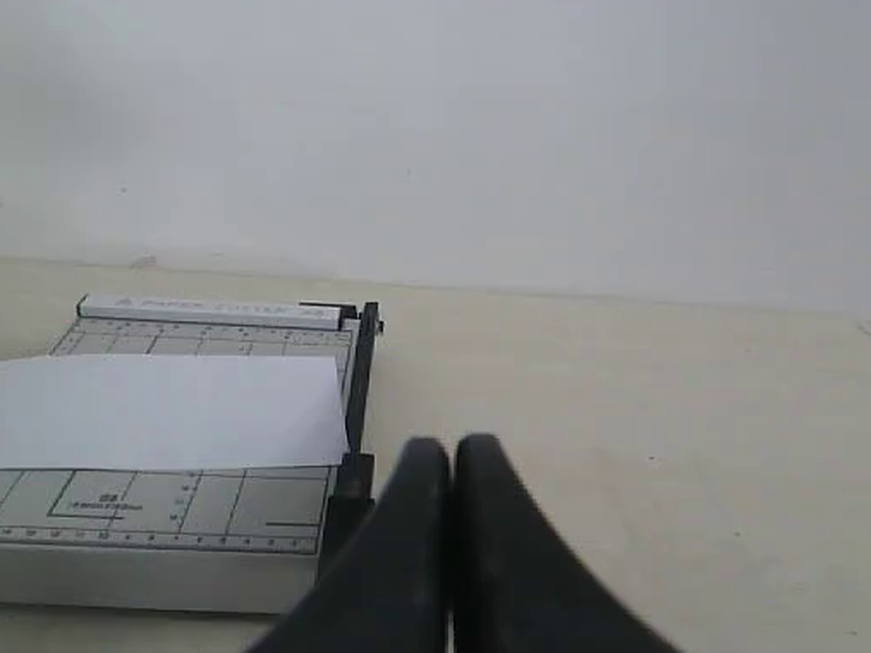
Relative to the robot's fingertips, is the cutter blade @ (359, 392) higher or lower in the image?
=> higher
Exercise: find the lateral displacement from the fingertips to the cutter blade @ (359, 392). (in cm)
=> 5.1 to the left
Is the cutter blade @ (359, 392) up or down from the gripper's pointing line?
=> down
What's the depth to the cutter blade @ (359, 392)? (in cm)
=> 48.1
